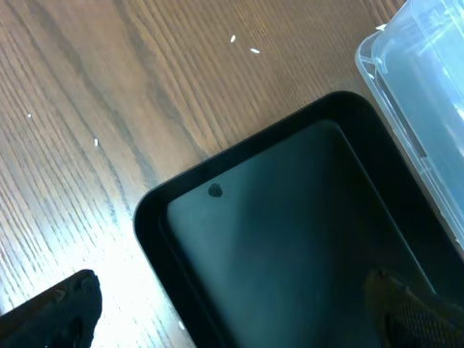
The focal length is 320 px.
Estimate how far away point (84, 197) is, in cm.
24.9
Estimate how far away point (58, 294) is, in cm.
7.8
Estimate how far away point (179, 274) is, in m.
0.24
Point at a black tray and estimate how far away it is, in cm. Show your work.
Pixel: (266, 230)
Edge pixels: (189, 331), (427, 203)
Apparent size = √((427 - 189)² + (331 - 203)²) = 270 px
True size ≈ 19.7 cm
Depth = focal length × true size / apparent size = 320 × 19.7 / 270 = 23.3 cm
